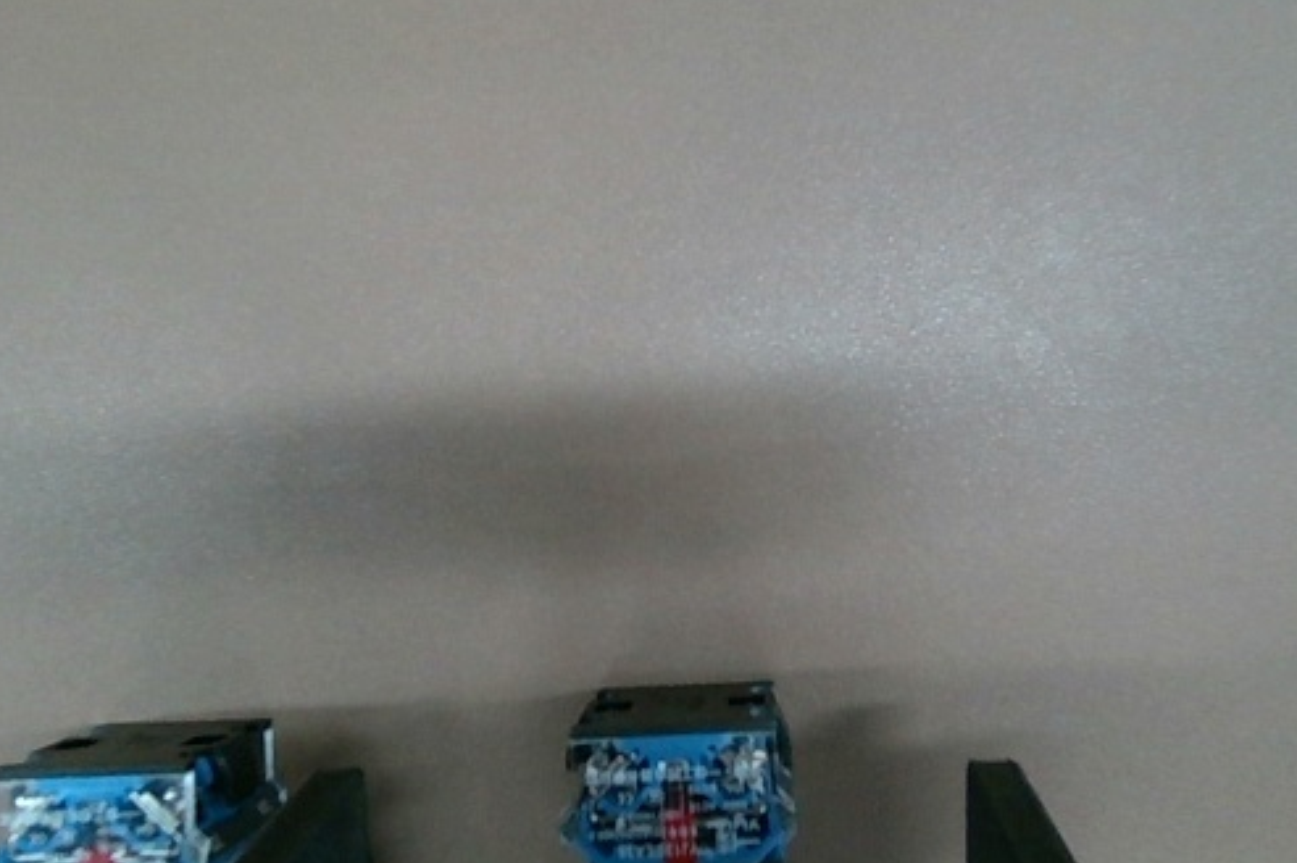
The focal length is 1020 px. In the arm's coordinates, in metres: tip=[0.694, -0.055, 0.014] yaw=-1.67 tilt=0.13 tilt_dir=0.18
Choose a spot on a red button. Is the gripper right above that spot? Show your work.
Red button: at (674, 809)
Spot straight below the gripper: (668, 782)
Error right in the picture ~ 0.001 m
Error up in the picture ~ -0.004 m
Picture right, in the arm's axes = (cos(yaw), sin(yaw)) = (cos(-1.67), sin(-1.67)) = (-0.099, -0.995)
Picture up, in the arm's axes = (-sin(yaw), cos(yaw)) = (0.995, -0.099)
Move = error right * picture right + error up * picture up = 0.001 * (-0.099, -0.995) + (-0.004) * (0.995, -0.099) = (-0.004, -0.001) m
Target = tip + move = (0.694, -0.055) + (-0.004, -0.001) = (0.690, -0.056) m
Distance to move = sqrt((-0.004)**2 + (-0.001)**2) = 0.004 m
Lined up (within 0.02 m)? 0.004 < 0.02, so yes
